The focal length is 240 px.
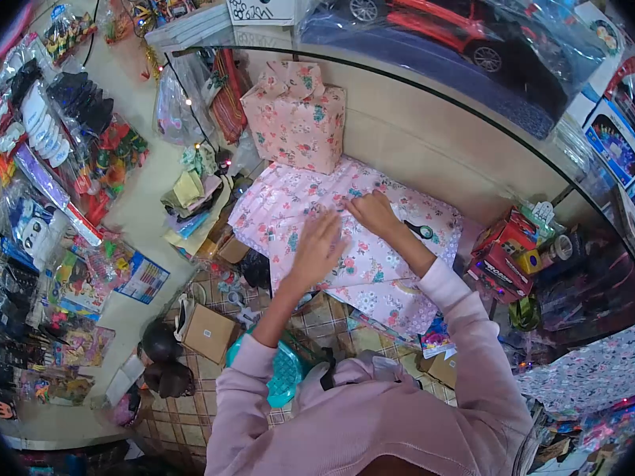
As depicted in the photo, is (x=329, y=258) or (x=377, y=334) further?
(x=377, y=334)

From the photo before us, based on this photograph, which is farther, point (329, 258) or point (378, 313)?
point (378, 313)

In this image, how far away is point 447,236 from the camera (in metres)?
0.524

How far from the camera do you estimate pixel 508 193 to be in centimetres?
39.6

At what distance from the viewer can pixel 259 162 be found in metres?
0.684

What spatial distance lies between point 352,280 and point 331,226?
119 millimetres

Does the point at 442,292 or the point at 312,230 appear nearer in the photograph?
the point at 442,292

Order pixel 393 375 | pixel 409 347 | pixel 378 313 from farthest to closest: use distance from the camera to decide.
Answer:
pixel 409 347 → pixel 378 313 → pixel 393 375

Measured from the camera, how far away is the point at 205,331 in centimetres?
118.4

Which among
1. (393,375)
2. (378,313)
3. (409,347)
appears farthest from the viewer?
(409,347)

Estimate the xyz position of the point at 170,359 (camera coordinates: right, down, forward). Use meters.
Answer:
(-0.858, 0.711, 1.100)

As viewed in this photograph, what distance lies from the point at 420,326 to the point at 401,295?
0.288 feet

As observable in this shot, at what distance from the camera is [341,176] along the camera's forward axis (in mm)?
601

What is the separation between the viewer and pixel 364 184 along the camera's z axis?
584mm

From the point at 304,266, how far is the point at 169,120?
638mm

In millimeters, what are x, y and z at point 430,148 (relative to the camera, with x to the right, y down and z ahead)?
(244, -195, 464)

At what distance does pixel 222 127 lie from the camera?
0.604m

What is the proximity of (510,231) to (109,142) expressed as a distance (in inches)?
42.62

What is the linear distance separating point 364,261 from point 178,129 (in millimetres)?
673

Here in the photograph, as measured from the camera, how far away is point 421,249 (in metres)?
0.433

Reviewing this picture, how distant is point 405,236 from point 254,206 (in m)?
0.351

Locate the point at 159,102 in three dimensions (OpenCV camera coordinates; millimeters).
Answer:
(-498, -423, 558)

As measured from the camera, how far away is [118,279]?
81.2 cm
